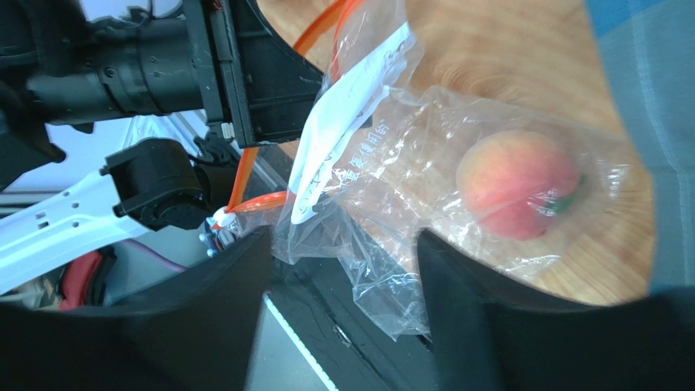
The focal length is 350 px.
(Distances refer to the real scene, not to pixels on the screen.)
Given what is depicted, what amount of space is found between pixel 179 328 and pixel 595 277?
28.1 centimetres

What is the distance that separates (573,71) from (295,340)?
0.38m

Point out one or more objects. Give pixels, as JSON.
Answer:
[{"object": "peach", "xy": [514, 183]}, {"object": "white label", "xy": [347, 122]}]

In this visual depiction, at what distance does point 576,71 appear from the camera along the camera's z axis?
25.2 centimetres

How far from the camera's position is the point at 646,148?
0.582ft

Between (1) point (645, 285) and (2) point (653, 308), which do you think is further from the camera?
(1) point (645, 285)

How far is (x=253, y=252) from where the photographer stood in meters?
0.12

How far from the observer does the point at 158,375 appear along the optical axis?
6.4 cm

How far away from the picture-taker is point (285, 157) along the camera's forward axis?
42.1cm

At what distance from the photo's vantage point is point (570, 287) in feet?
0.84

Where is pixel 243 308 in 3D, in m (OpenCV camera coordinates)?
(-0.031, 0.036, 0.110)

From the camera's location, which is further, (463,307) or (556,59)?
(556,59)

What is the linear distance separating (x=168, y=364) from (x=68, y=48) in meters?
0.20

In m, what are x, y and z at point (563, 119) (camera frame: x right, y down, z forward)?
(0.164, -0.055, 0.257)

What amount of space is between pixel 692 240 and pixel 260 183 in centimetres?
38.8

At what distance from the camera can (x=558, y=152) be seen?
0.842ft

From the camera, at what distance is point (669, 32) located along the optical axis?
15.5 cm

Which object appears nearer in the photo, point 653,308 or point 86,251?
point 653,308
